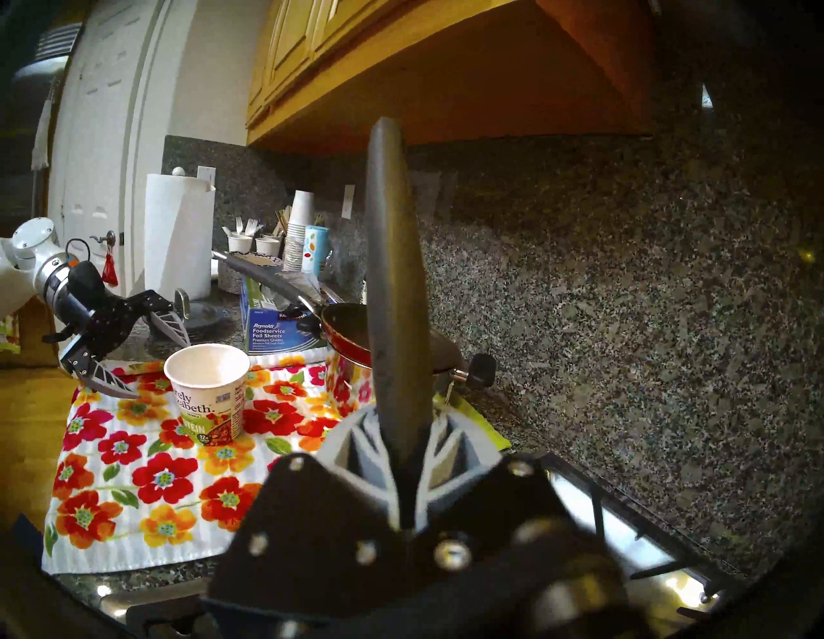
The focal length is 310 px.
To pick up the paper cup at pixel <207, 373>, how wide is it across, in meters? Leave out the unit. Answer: 0.074
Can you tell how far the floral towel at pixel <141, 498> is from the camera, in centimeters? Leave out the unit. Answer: 24.2
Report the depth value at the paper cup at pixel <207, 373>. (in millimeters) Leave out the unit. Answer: 354
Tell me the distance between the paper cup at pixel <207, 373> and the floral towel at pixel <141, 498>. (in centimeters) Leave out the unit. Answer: 15.3
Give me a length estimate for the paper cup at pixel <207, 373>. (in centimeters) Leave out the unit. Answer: 11.4
